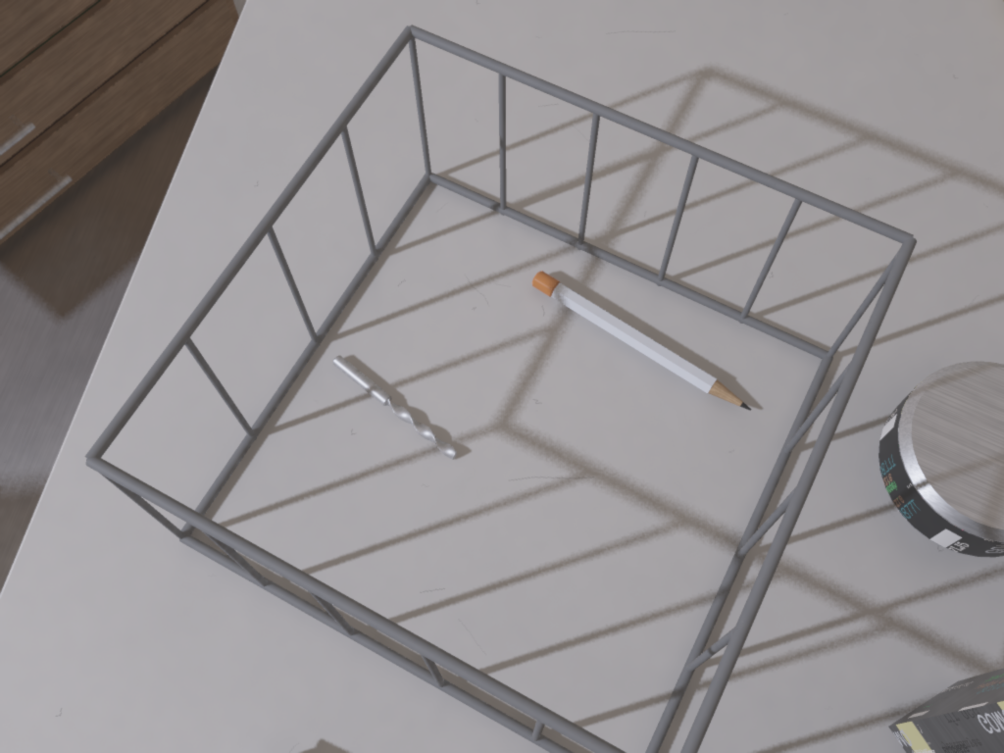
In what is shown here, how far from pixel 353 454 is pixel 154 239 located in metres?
0.16

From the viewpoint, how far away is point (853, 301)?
1.639ft

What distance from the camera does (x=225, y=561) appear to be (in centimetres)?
44.2

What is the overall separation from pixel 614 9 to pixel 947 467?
324 mm

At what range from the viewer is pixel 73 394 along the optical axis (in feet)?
4.40

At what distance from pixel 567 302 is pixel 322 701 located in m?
0.22

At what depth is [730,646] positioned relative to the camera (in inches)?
12.64

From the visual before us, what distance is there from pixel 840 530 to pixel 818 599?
0.03 m

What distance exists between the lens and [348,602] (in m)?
0.33

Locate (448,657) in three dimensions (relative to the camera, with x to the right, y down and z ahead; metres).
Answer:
(-0.017, 0.092, 0.320)

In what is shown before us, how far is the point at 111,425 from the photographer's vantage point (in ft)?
1.16

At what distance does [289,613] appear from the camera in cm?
43.8

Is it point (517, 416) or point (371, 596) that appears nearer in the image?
point (371, 596)

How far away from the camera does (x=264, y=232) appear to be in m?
0.39

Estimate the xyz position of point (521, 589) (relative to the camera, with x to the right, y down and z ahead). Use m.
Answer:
(0.009, 0.096, 0.442)

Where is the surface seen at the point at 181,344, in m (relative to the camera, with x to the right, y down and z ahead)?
(-0.120, -0.012, 0.368)

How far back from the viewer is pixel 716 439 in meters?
0.47

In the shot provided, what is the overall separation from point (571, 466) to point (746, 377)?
99 mm

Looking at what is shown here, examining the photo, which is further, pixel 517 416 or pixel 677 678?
pixel 517 416

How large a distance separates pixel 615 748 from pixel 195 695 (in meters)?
0.20
